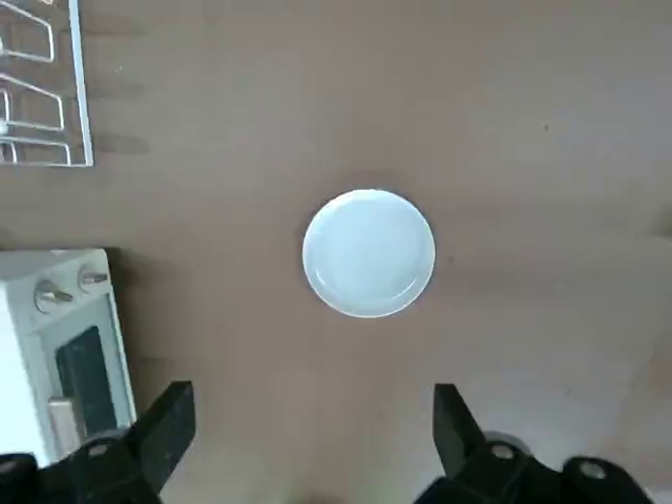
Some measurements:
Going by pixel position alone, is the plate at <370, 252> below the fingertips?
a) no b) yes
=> a
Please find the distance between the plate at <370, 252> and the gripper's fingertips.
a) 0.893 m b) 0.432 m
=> b
